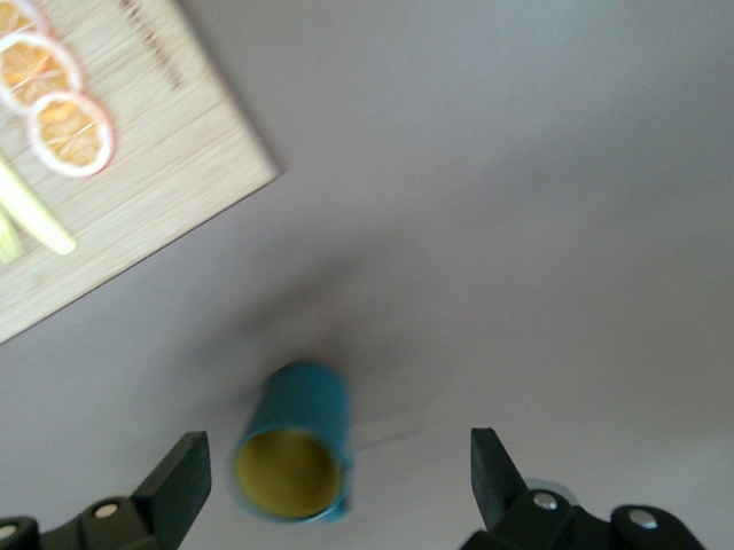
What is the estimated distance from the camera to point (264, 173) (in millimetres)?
316

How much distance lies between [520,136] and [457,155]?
4.8 cm

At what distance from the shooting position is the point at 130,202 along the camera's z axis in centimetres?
32.2

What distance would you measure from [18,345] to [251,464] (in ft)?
0.79

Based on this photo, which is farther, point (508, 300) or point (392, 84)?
point (508, 300)

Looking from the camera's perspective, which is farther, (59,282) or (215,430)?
(215,430)

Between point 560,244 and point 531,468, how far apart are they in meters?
0.21

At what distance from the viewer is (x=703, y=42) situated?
1.002 ft

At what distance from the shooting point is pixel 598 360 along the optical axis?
0.37 m

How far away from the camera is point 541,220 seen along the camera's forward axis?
0.34m

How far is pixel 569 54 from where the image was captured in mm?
309

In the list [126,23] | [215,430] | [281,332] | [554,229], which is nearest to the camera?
[126,23]

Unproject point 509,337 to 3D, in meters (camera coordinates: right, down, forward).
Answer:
(0.117, 0.051, 0.370)

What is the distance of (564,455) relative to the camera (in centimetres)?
40.0

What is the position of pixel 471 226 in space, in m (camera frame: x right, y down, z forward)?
(0.079, -0.039, 0.345)

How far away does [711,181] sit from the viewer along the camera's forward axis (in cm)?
33.1

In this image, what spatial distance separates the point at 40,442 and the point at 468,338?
1.311 feet
